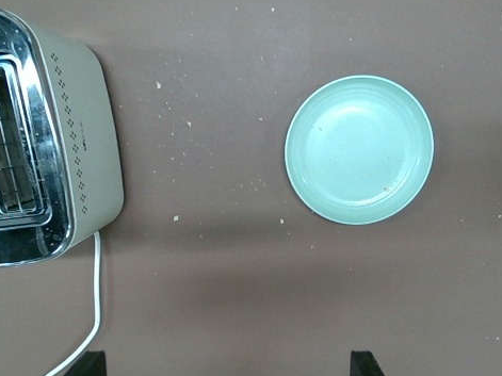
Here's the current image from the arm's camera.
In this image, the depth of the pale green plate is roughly 56.7 cm.
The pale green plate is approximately 19.9 cm in width.
